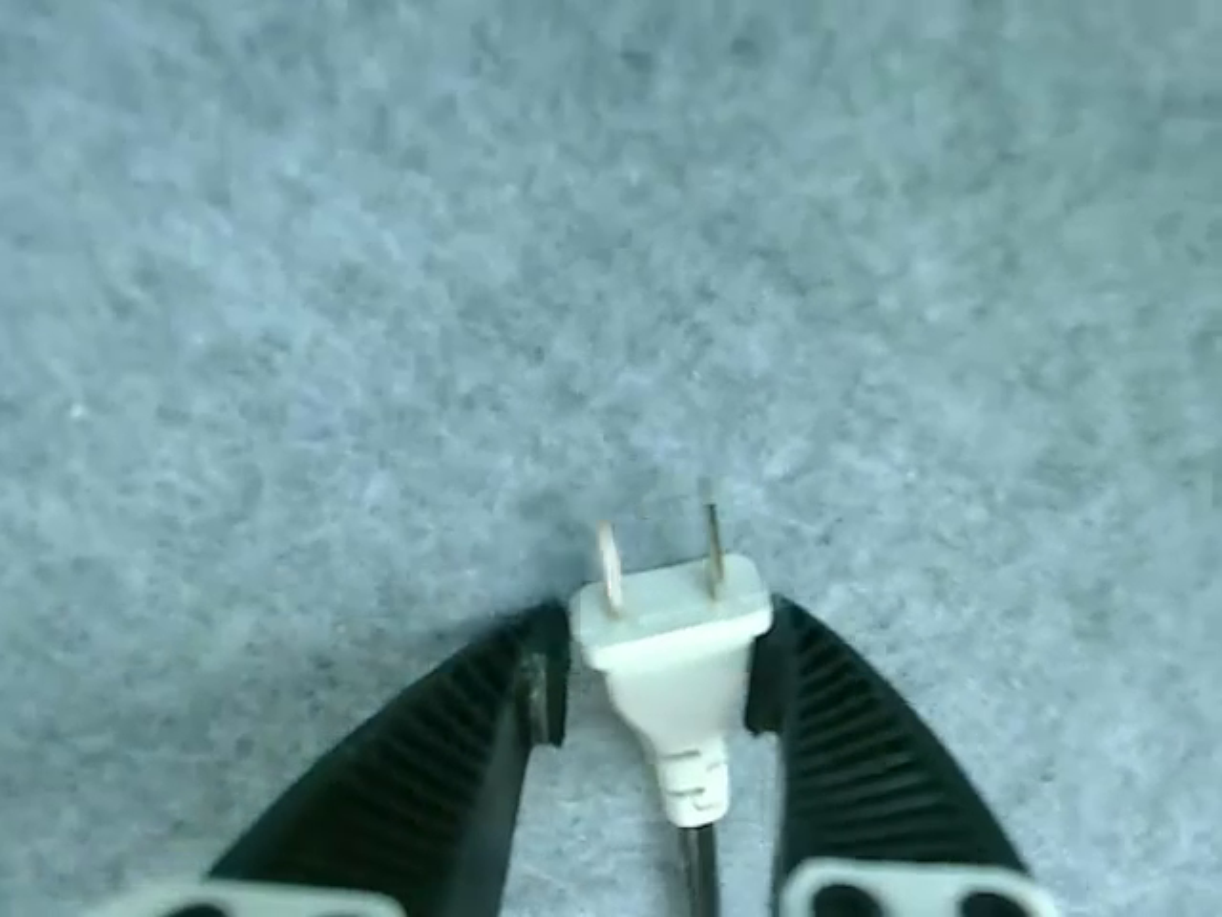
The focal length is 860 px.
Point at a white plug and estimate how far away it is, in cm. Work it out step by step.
Pixel: (673, 616)
Edges: (583, 660), (746, 699)
Size in the image = √((746 − 583)² + (699 − 660)²) = 168 px
True size ≈ 2.3 cm
Depth = focal length × true size ÷ size in the image = 860 × 2.3 ÷ 168 = 11.8 cm
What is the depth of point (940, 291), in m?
0.112
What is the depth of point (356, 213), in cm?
9.6
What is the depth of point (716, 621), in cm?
10.8
